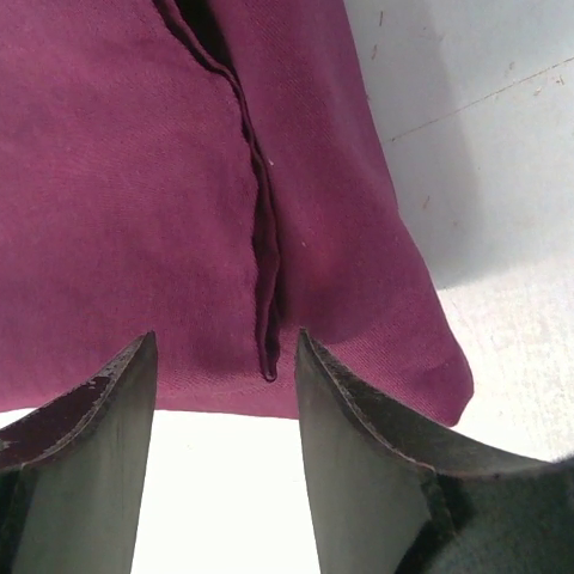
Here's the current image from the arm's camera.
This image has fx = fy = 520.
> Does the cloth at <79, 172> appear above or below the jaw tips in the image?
In the image, the cloth at <79, 172> is above the jaw tips.
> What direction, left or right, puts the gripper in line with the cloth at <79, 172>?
Left, I think.
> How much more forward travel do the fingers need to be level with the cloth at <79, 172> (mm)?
About 88 mm, forward only.
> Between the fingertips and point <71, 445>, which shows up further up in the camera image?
The fingertips are further up in the camera image.
